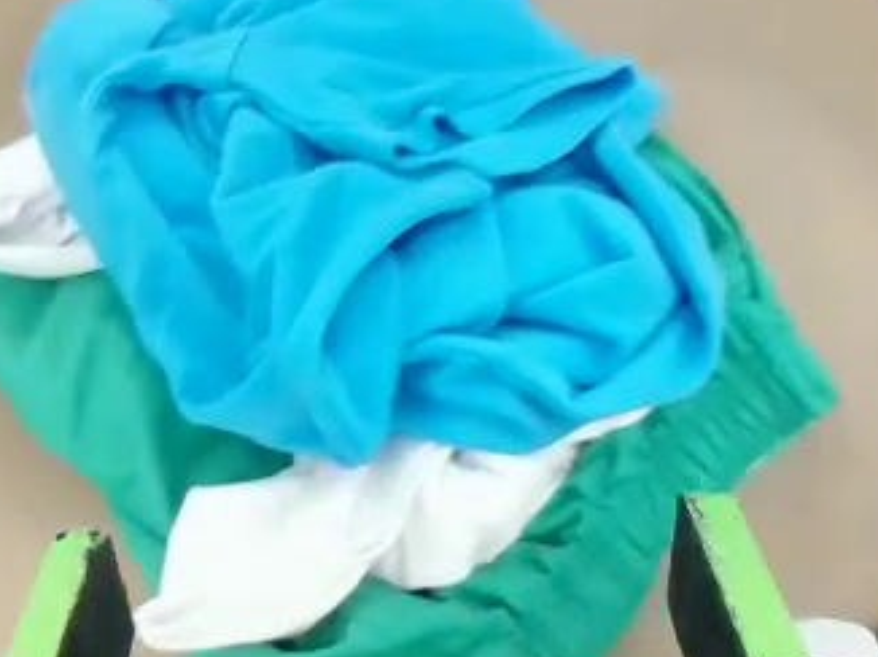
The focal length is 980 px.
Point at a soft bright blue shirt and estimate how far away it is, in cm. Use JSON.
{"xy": [370, 205], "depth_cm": 29.5}
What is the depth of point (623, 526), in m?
0.374
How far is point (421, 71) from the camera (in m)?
0.380
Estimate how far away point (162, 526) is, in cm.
34.1
